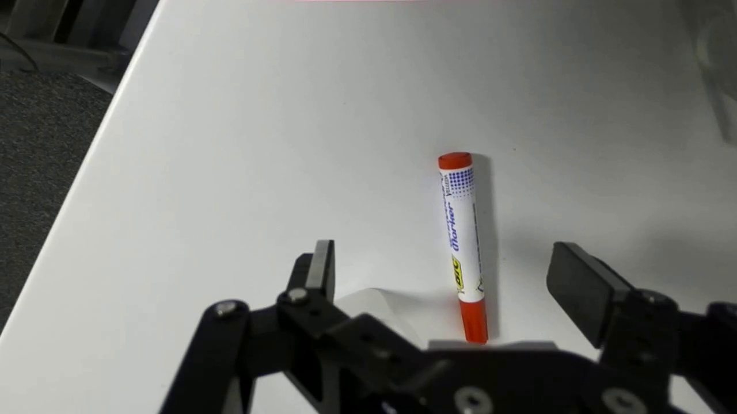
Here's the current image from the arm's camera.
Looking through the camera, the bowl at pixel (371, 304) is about 29.1 cm away.
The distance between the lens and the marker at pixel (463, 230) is 27.2 cm.
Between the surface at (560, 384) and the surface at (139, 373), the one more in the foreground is the surface at (560, 384).
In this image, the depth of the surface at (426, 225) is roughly 27.7 cm.
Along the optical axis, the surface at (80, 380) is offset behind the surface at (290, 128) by 3.8 cm.
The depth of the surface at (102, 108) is 109.9 cm.
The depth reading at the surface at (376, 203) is 26.9 cm.
